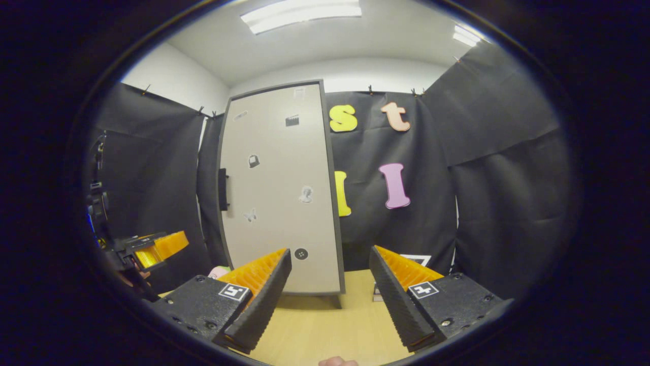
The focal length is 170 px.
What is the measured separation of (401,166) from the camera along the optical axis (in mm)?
951

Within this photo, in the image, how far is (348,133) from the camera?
1.075 meters

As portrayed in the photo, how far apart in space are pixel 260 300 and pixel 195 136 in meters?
1.631

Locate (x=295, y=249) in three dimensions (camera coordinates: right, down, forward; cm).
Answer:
(-9.2, 21.0, 44.5)

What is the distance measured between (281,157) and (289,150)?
0.037 m

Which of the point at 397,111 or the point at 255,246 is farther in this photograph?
the point at 397,111

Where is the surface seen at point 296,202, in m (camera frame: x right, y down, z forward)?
(-0.086, 0.051, 0.458)

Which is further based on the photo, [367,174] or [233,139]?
[367,174]

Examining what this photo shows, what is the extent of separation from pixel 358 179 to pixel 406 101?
80.9 cm

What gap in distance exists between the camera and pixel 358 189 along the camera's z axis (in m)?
1.004

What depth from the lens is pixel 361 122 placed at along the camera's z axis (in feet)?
3.523

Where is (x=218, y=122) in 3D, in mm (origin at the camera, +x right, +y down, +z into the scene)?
(-1006, -680, 1163)

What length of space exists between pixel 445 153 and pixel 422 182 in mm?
304

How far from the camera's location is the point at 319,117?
18.97 inches

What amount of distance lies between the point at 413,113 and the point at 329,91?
79.4cm

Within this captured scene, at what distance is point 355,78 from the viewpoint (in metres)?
1.326

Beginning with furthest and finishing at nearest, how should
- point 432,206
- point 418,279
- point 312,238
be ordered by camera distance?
1. point 432,206
2. point 312,238
3. point 418,279

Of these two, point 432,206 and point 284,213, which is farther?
point 432,206

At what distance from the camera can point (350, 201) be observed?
1.000 metres

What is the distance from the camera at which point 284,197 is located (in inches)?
18.18

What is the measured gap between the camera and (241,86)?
1495 millimetres

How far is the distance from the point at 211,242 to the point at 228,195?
91.9 centimetres

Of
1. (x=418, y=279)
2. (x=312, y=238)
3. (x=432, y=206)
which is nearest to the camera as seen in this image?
(x=418, y=279)
